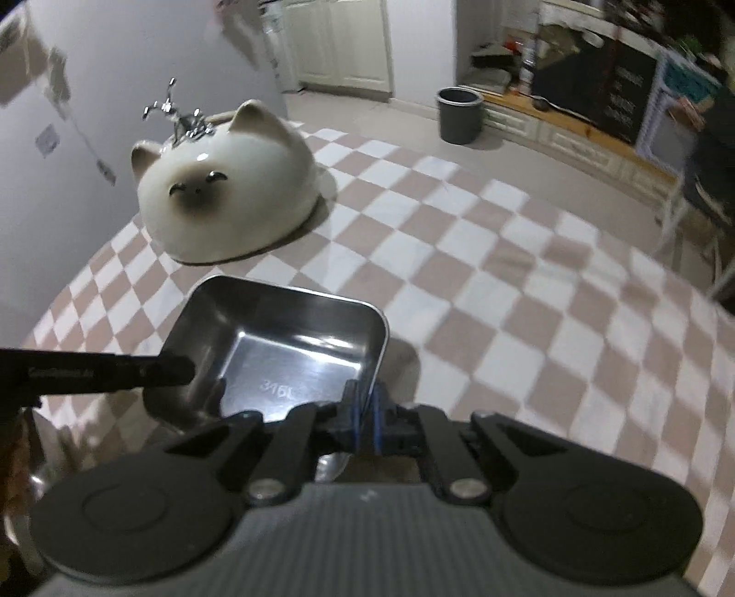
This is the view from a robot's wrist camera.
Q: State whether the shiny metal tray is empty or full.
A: The metal tray is empty.
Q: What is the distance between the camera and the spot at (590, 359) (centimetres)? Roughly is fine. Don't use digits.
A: twenty-one centimetres
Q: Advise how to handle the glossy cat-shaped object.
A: Gently, with a steady grip; avoid knocking it.
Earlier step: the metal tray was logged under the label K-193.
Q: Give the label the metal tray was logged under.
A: K-193
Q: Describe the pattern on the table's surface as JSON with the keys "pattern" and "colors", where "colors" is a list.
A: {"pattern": "checkered", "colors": ["white", "brown"]}
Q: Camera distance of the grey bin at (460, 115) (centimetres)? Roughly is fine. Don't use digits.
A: one hundred fifty centimetres
